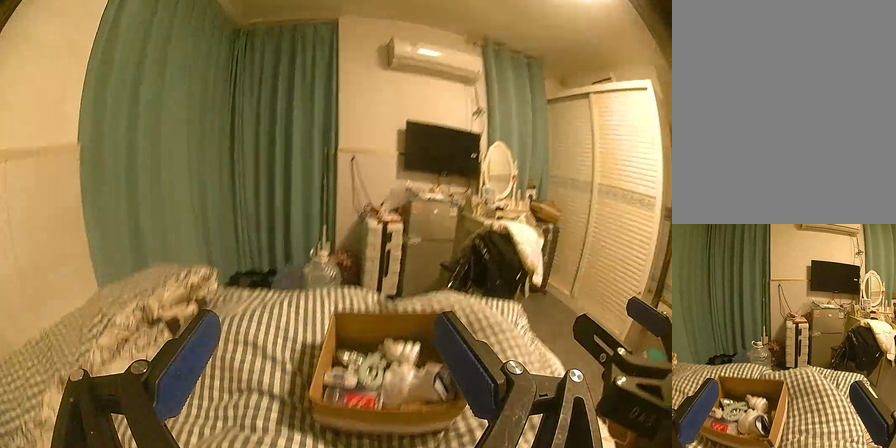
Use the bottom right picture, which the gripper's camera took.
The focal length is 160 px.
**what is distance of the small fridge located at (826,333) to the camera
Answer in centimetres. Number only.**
191.5

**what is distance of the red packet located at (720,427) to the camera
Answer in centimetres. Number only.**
34.4

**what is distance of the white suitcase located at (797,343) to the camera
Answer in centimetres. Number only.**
189.9

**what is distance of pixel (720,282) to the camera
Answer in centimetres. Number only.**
216.0

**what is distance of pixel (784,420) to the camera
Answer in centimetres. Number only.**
38.1

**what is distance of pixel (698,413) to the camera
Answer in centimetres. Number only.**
7.8

